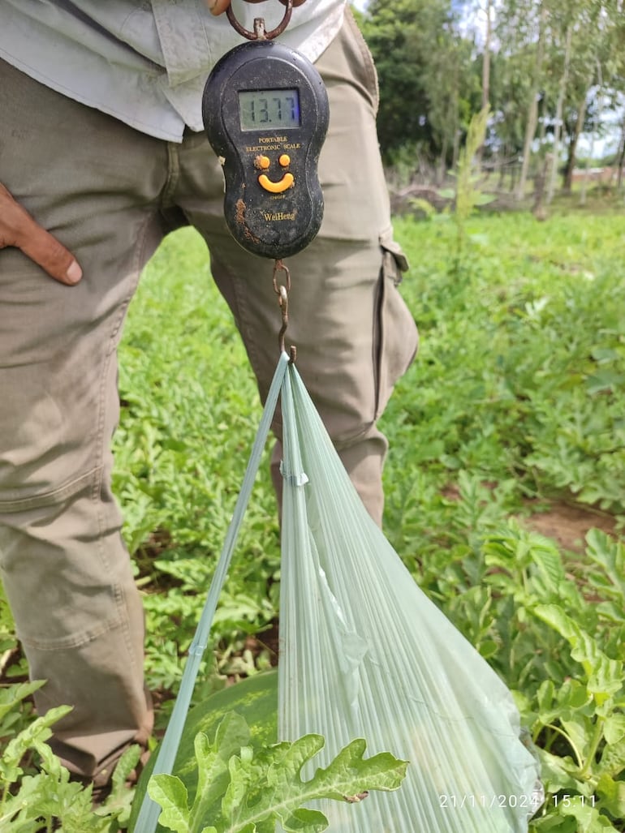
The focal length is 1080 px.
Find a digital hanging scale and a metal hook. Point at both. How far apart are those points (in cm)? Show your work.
Digital hanging scale: at (269, 144), depth ≈ 59.5 cm
Metal hook: at (283, 306), depth ≈ 57.0 cm
Difference across the image ≈ 9.2 cm
Depth difference = 59.5 − 57.0 = 2.5 cm
Total distance = √(difference across the image² + depth difference²) = √(9.2² + 2.5²) = 9.5 cm
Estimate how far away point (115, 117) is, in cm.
65.6
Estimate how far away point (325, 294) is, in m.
0.706
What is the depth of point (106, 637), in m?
0.753
